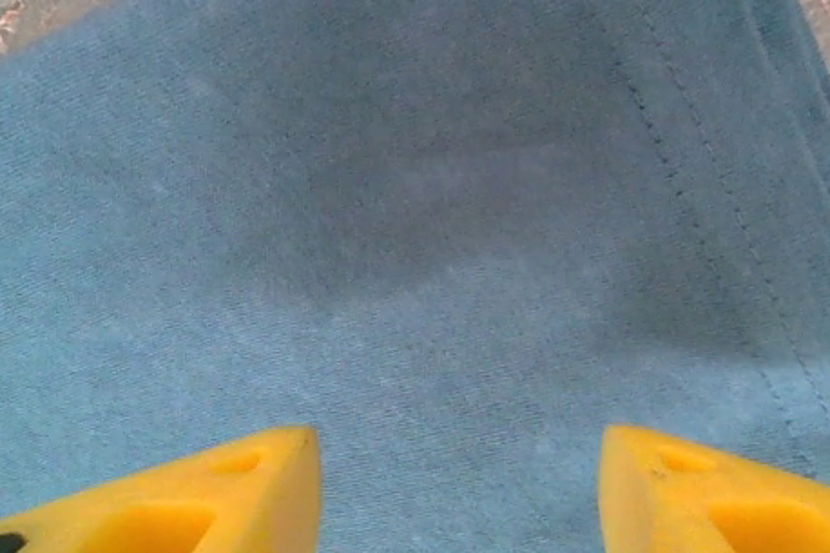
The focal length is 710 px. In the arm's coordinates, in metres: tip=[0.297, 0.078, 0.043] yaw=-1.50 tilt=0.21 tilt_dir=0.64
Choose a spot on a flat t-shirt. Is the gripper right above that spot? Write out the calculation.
Flat t-shirt: at (415, 180)
Where the gripper would land: (476, 360)
Gap right in the image ≈ -0.010 m
Gap up in the image ≈ 0.031 m
Image right, in the arm's axes = (cos(yaw), sin(yaw)) = (cos(-1.50), sin(-1.50)) = (0.071, -0.997)
Image up, in the arm's axes = (-sin(yaw), cos(yaw)) = (0.997, 0.071)
Move = gap right · image right + gap up · image up = -0.010 · (0.071, -0.997) + 0.031 · (0.997, 0.071) = (0.030, 0.012) m
New position = tip + move = (0.297, 0.078) + (0.030, 0.012) = (0.327, 0.090) m
Length of the move = √(0.030² + 0.012²) = 0.032 m
Lined up (within 0.02 m)? 0.032 ≥ 0.02, so no
